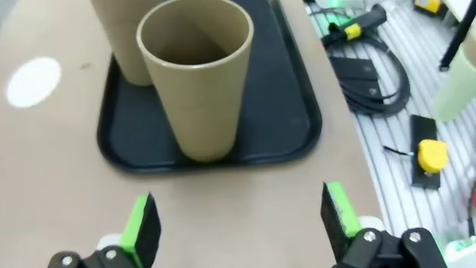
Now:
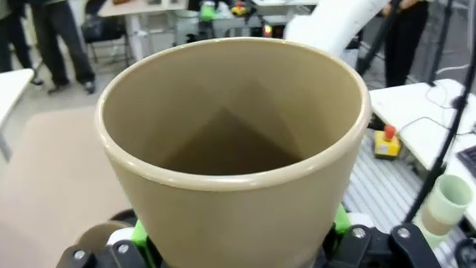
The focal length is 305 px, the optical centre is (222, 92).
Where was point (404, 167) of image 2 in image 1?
[442, 25]
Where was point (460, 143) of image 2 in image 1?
out of view
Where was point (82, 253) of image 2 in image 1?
on the gripper
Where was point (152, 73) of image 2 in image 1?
moved
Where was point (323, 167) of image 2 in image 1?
on the gripper
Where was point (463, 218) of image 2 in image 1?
out of view
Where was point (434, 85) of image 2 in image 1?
out of view
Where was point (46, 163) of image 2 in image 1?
out of view
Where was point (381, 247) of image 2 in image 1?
on the gripper
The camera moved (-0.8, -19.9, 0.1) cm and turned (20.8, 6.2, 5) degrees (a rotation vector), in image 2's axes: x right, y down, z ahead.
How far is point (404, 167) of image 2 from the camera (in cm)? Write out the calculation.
In image 1: (442, 25)
Lens distortion: too large to triangulate
Depth ≈ 81.7 cm
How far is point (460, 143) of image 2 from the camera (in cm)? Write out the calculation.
In image 1: out of view, so can't triangulate
Depth ≈ 78.0 cm
